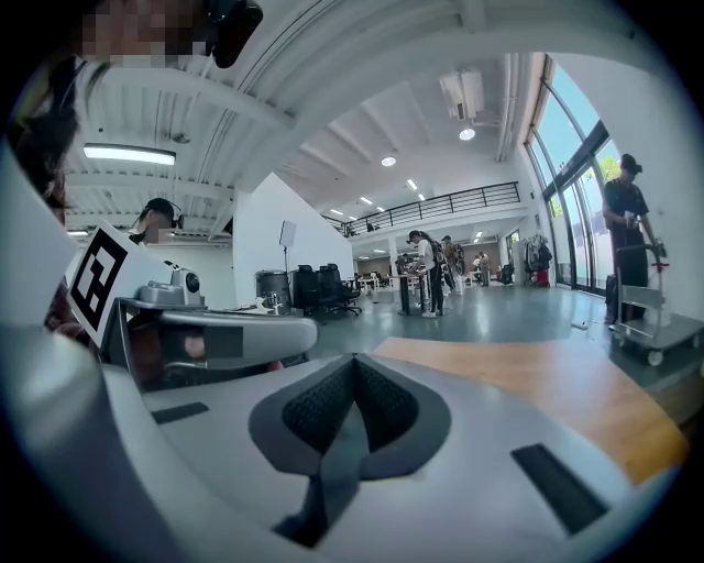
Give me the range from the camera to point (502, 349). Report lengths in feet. Point (502, 349) sits about 1.8 feet away.
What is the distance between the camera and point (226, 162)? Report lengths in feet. Somewhere near 5.8 feet.
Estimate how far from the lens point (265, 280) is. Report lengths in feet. 9.2 feet, roughly.
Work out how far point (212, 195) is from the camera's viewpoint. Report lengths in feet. 7.2 feet, roughly.
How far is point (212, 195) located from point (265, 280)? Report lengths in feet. Looks like 6.0 feet.
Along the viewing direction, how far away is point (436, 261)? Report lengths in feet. It's roughly 8.3 feet from the lens.
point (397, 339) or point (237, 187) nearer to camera The closer one is point (397, 339).
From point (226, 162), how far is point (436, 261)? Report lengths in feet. It's about 11.7 feet.
